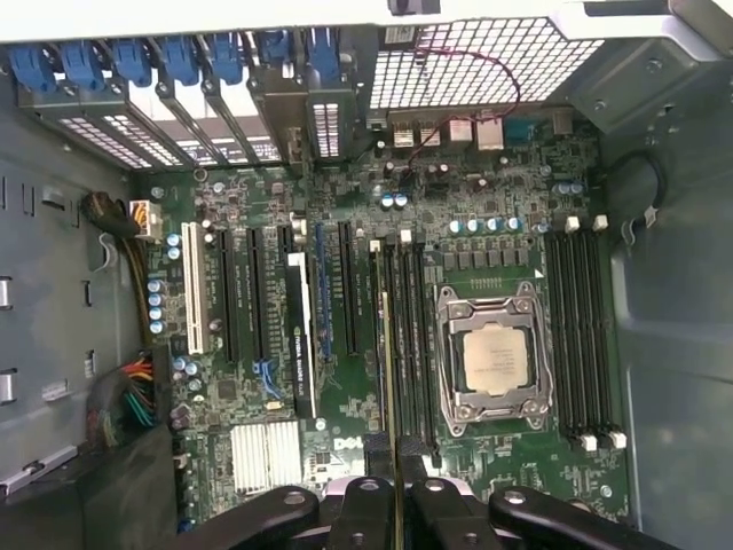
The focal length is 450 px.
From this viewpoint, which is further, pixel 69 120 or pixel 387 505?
pixel 69 120

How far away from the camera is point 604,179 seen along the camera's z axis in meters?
0.316

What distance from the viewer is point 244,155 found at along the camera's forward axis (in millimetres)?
290

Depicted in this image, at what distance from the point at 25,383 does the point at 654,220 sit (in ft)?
1.138

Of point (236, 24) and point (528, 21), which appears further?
point (528, 21)

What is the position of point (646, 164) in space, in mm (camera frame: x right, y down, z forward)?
(173, -72, 278)

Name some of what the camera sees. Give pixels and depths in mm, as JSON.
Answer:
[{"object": "processor socket", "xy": [495, 359], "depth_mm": 307}]

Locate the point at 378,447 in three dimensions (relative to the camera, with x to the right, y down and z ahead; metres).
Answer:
(0.004, 0.056, 0.151)

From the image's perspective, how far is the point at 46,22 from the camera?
159 mm

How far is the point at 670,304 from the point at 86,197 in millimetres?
344

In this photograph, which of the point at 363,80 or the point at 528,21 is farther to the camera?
the point at 363,80

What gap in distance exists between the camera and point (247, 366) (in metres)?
0.307

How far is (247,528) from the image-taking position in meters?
0.094

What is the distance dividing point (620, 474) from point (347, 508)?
0.957 feet

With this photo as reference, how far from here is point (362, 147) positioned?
31.6cm

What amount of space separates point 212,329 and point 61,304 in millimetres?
90

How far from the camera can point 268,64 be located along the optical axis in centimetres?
19.9

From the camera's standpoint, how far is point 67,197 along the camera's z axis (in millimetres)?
234
